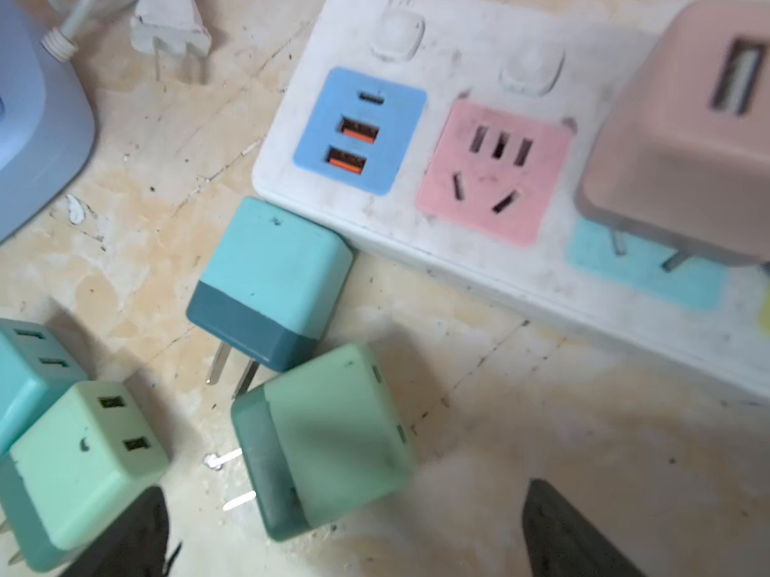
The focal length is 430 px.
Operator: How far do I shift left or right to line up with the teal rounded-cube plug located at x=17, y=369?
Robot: 0.118 m to the left
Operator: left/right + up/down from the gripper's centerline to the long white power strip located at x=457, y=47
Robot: 0.036 m to the right / 0.087 m up
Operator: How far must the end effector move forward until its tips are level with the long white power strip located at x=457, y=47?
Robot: 0.084 m
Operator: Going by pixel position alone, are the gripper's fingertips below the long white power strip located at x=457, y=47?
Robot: yes
